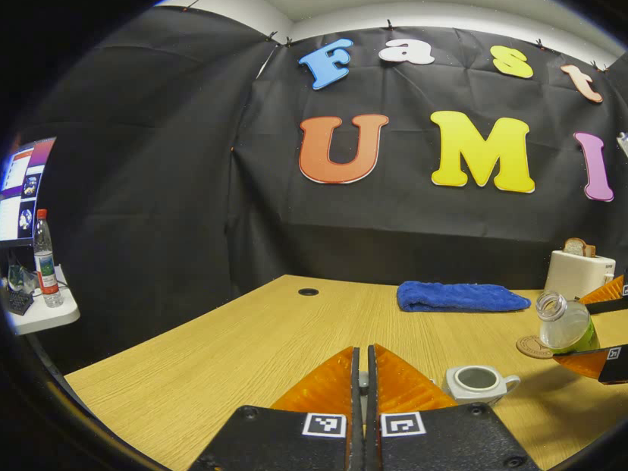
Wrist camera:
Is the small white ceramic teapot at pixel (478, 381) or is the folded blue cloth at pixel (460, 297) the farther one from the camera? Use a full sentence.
Checking the small white ceramic teapot at pixel (478, 381) against the folded blue cloth at pixel (460, 297), the farther from the camera turns out to be the folded blue cloth.
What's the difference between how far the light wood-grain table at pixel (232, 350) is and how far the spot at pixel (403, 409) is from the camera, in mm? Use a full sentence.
The range offset of the light wood-grain table at pixel (232, 350) beyond the spot at pixel (403, 409) is 242 mm.
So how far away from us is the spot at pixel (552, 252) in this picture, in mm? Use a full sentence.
Along the camera's viewing axis, the spot at pixel (552, 252) is 422 mm out.
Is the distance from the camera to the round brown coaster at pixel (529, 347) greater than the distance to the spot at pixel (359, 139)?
No
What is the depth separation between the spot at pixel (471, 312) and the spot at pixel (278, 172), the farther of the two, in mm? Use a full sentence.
The front-to-back separation from the spot at pixel (471, 312) back to the spot at pixel (278, 172) is 386 mm.
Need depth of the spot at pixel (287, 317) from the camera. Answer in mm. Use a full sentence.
The camera sees the spot at pixel (287, 317) at a depth of 455 mm.
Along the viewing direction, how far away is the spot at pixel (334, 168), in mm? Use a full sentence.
The distance from the camera to the spot at pixel (334, 168) is 767 mm.
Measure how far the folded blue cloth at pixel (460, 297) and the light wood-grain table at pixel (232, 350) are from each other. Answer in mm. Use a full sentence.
The folded blue cloth at pixel (460, 297) and the light wood-grain table at pixel (232, 350) are 488 mm apart.
